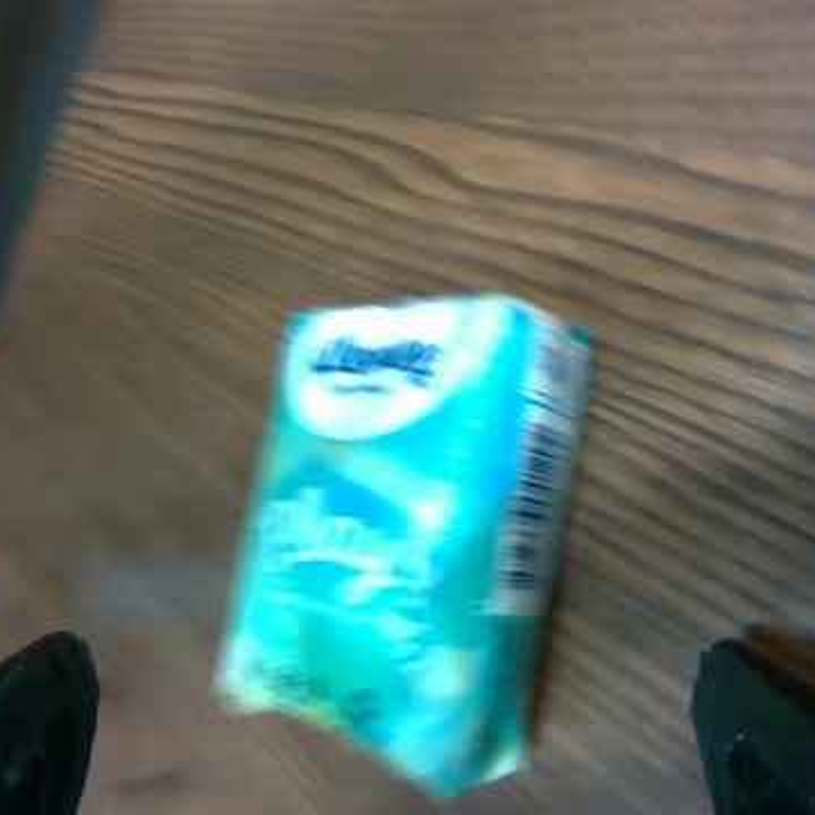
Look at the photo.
**How wide do my fingers need to spread to hold the teal packet? Report lengths in cm. Just the number.**
5.3

**The teal packet — depth? Report lengths in cm. Just the number.**
11.0

